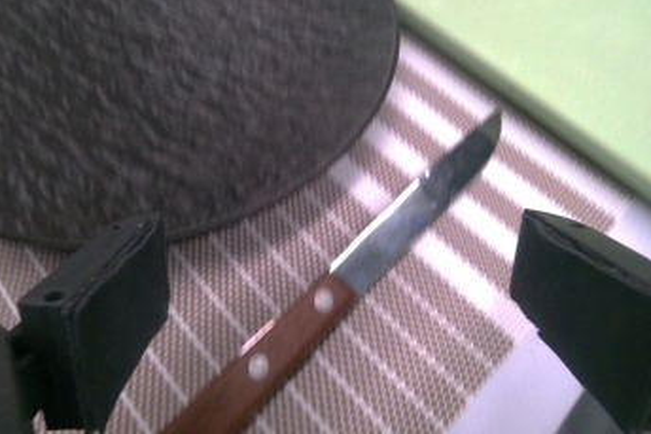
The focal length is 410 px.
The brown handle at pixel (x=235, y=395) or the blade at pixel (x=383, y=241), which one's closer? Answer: The brown handle.
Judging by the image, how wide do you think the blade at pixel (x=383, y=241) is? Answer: 1.5 cm.
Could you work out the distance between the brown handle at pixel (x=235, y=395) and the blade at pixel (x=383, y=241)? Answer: 7.2 cm.
